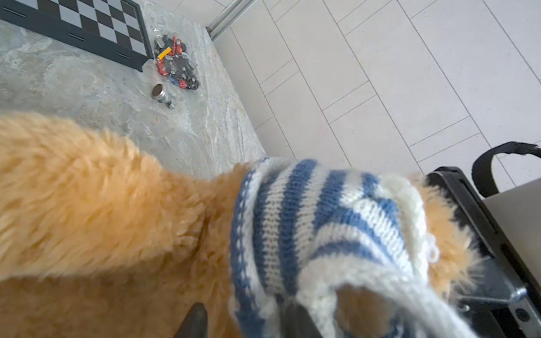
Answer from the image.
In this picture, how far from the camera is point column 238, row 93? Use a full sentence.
The photo places point column 238, row 93 at a depth of 87.1 centimeters.
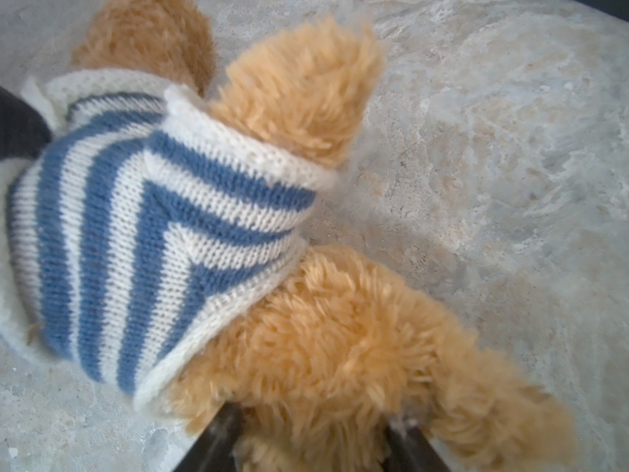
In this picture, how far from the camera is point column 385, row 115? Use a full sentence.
The photo places point column 385, row 115 at a depth of 22.1 centimeters.
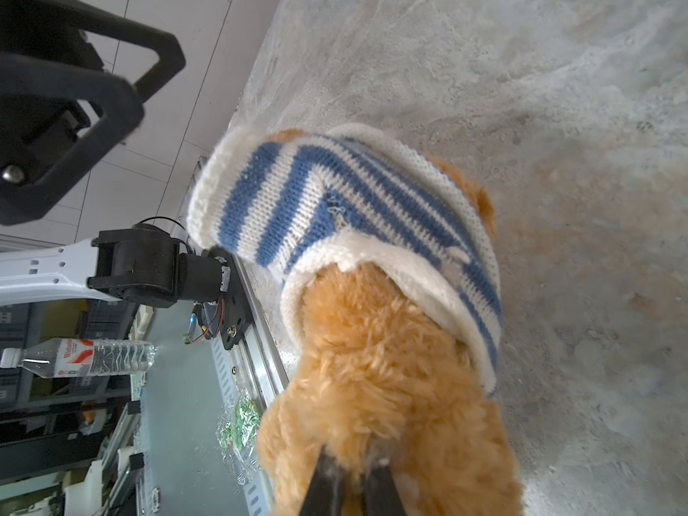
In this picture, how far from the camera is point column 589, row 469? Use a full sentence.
The photo places point column 589, row 469 at a depth of 14.0 centimeters.
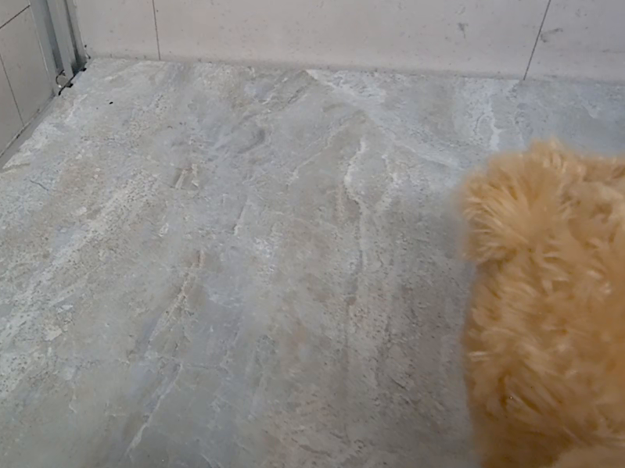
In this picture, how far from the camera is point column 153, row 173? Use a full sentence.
The photo places point column 153, row 173 at a depth of 33.4 centimeters.
